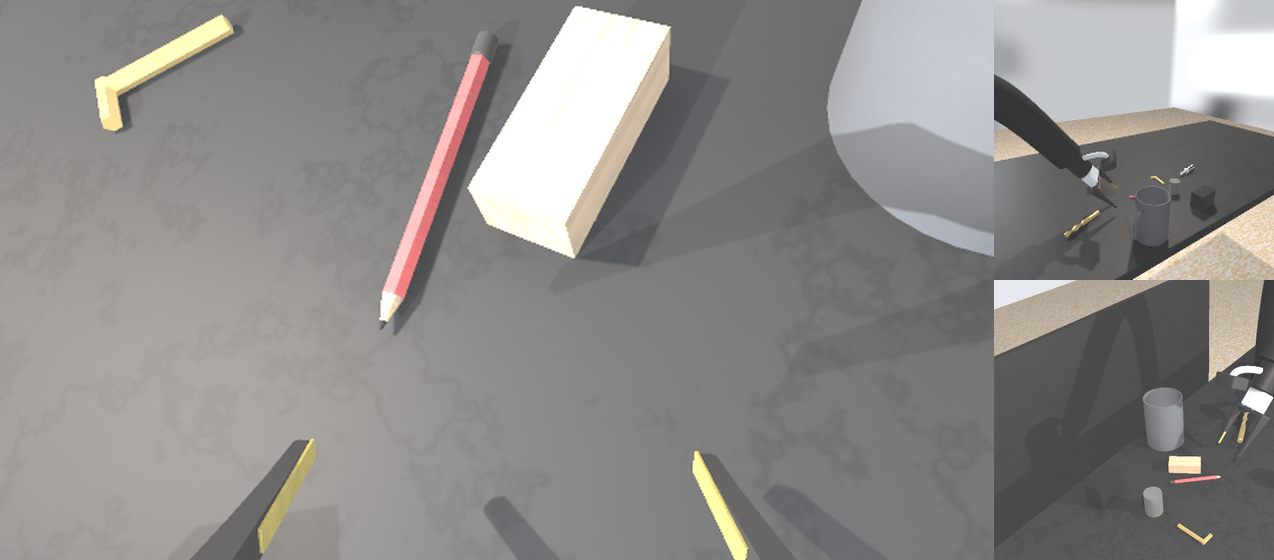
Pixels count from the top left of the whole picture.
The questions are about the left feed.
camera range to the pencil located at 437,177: 18.4 centimetres.
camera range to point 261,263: 19.6 centimetres.
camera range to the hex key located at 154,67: 23.9 centimetres.
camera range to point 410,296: 17.8 centimetres.
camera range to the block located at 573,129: 16.2 centimetres.
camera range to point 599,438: 15.1 centimetres.
